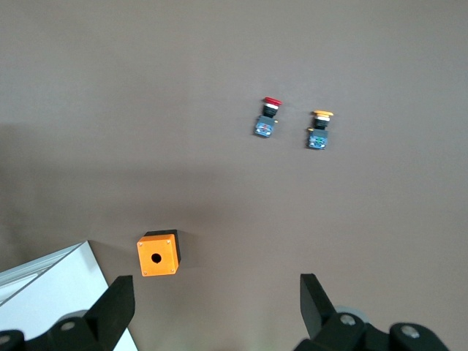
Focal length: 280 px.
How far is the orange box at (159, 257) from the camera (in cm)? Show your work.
Real size ≈ 9.2 cm
Endpoints: (156, 231), (161, 274)
Apparent size = √((161 − 156)² + (274 − 231)²) = 43 px
Distance from the camera = focal length × real size ÷ apparent size = 280 × 9.2 ÷ 43 = 59.9 cm
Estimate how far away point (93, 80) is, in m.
0.592
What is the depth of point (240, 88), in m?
0.589
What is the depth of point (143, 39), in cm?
57.7
